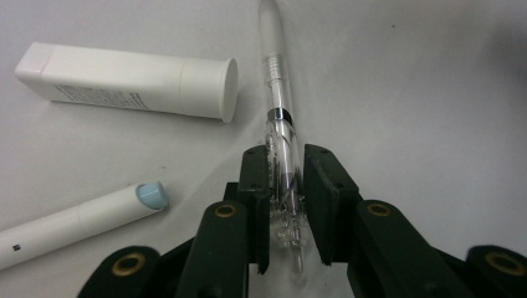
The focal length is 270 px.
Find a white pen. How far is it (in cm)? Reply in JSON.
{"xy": [280, 135], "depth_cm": 9.4}
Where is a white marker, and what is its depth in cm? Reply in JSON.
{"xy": [76, 224], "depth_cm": 9.5}
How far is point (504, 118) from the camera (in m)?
0.129
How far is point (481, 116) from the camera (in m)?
0.130
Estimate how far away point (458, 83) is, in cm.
13.7
